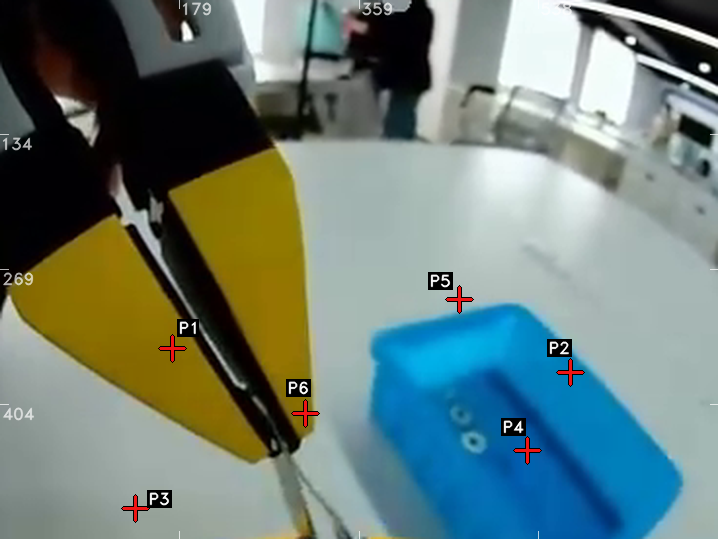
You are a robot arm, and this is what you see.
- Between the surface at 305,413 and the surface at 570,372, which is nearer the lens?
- the surface at 305,413
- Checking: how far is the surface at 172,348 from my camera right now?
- 0.064 m
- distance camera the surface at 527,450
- 0.235 m
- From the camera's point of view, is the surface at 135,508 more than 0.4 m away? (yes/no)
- no
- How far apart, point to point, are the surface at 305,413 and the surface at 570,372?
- 0.222 m
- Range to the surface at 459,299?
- 0.376 m
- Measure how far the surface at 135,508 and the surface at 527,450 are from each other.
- 0.238 m
